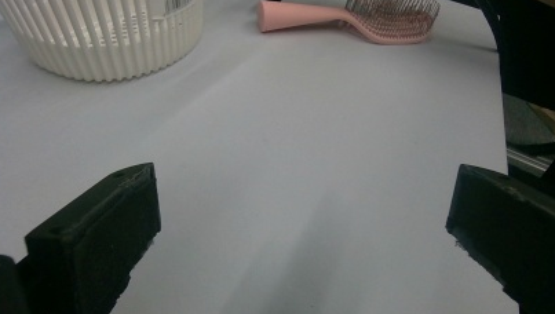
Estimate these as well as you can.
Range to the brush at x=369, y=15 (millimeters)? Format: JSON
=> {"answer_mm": 361}
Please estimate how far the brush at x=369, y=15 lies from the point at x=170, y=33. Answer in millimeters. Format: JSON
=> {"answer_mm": 247}
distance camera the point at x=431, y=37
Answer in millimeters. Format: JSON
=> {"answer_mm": 383}
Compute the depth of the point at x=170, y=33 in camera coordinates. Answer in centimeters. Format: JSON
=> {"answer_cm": 23.2}
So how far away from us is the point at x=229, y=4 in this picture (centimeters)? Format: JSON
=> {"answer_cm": 36.6}
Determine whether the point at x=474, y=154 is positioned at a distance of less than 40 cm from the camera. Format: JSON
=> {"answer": true}
